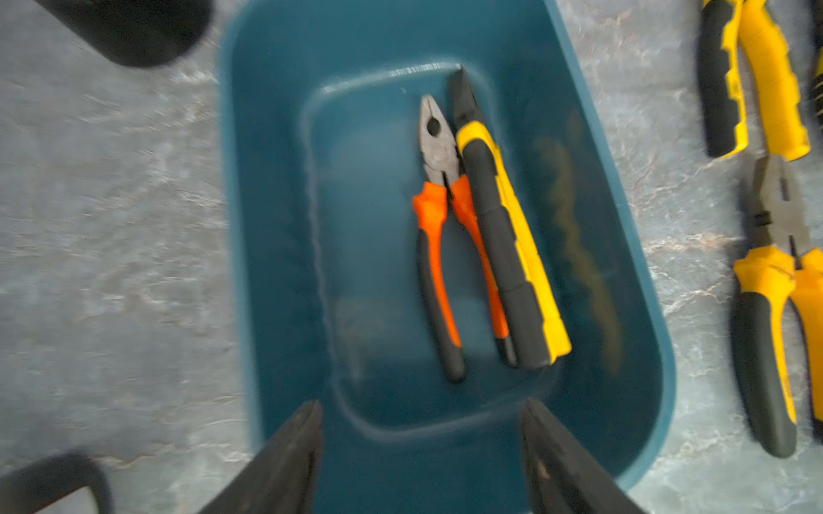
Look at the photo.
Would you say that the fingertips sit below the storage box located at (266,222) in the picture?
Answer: Yes.
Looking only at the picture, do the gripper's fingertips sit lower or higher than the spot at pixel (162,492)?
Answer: Higher.
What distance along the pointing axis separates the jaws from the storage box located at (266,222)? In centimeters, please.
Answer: 7.3 centimeters.
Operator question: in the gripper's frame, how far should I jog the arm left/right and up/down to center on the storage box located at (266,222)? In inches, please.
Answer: 2.9 inches to the left and 1.4 inches up.
